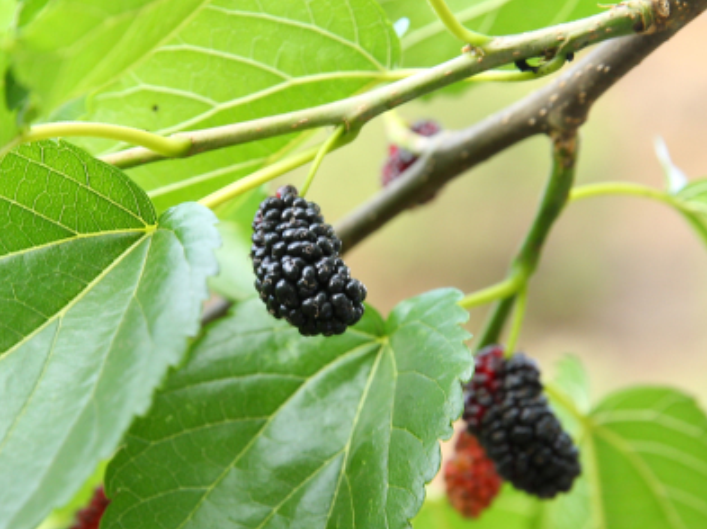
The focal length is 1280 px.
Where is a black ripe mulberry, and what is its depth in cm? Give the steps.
Position in the image: (519, 425)
Edges: (481, 353), (556, 495)
Size in pixels = √((556 - 481)² + (495 - 353)²) = 161 px
Physical size ≈ 2.5 cm
Depth = focal length × physical size / size in pixels = 1280 × 2.5 / 161 = 19.9 cm
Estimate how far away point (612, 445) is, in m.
0.240
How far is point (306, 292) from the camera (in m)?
0.154
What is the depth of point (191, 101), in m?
0.180
